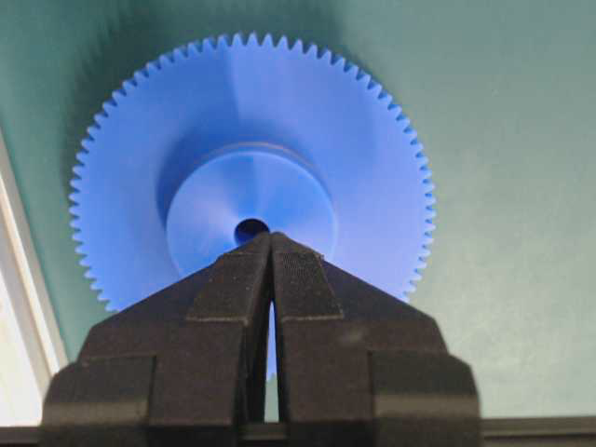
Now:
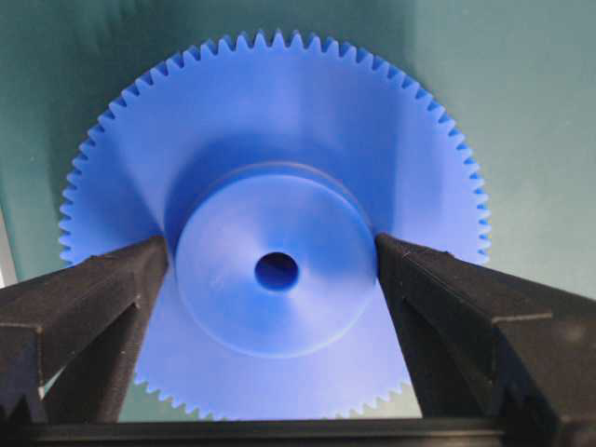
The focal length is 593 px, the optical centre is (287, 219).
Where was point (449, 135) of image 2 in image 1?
[388, 108]
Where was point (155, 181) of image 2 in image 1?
[144, 164]
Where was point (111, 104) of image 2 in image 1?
[104, 105]
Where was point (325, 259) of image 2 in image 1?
[289, 219]
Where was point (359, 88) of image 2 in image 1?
[306, 74]
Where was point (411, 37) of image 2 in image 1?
[350, 29]
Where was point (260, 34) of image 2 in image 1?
[221, 37]
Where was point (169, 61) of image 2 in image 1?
[148, 65]
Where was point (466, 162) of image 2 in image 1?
[405, 130]
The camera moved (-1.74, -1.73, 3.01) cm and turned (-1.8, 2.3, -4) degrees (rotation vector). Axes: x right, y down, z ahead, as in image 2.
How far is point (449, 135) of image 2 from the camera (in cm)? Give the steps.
In image 1: (388, 108)
Lens distortion: small
Corrected for the turn = (388, 108) rotated by (1.8, -2.3, 4) degrees = (372, 96)
Shift in x = 372 − 449 = -77 px
Pixels from centre = 372 − 287 = 85 px
Depth = (focal length × move right − pixels from centre × move ahead) / shift = (593 × (-1.74) − 85 × 3.01) / (-77) = (-1031.82 − 255.85) / (-77) = -1287.67 / (-77) = 16.7 cm
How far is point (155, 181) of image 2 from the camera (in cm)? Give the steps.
In image 1: (144, 164)
Lens distortion: small
Corrected for the turn = (144, 164) rotated by (1.8, -2.3, 4) degrees = (123, 134)
Shift in y = 134 − 181 = -47 px
Pixels from centre = 134 − 219 = -85 px
Depth = (focal length × move down − pixels from centre × move ahead) / shift = (593 × (-1.73) − (-85) × 3.01) / (-47) = (-1025.89 − (-255.85)) / (-47) = -770.04 / (-47) = 16.4 cm
